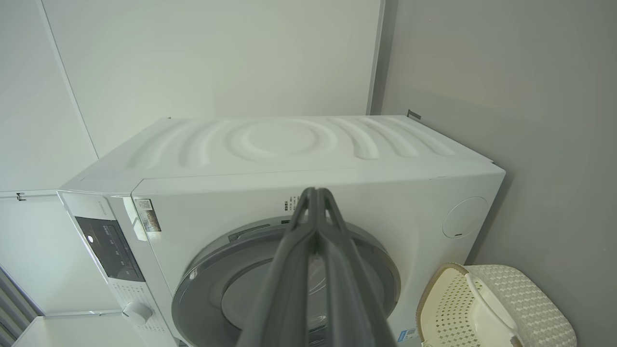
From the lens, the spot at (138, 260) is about 38 cm away.
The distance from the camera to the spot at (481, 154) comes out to 47 cm.
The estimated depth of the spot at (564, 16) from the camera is 34 cm.
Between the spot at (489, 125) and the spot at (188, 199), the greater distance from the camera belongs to the spot at (489, 125).
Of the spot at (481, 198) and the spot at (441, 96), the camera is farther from the spot at (441, 96).
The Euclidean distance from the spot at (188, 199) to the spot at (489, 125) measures 59 cm.
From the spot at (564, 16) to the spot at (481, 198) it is 32 cm.
